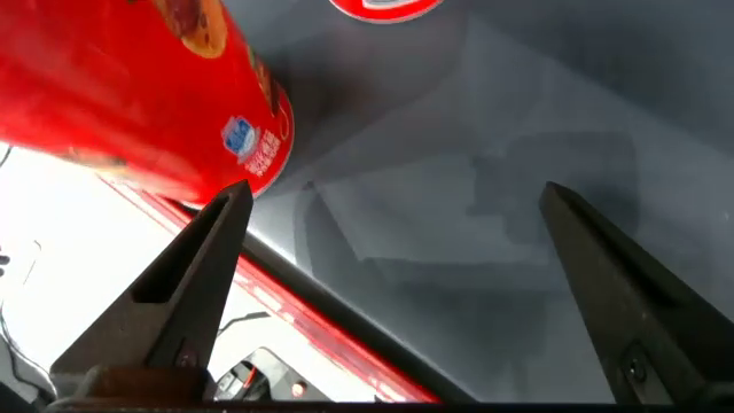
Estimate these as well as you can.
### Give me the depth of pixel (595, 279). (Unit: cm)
9.1

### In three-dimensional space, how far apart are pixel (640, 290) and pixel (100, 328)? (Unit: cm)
10.7

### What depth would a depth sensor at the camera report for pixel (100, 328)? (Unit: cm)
6.9

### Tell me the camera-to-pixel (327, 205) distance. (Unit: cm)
15.2

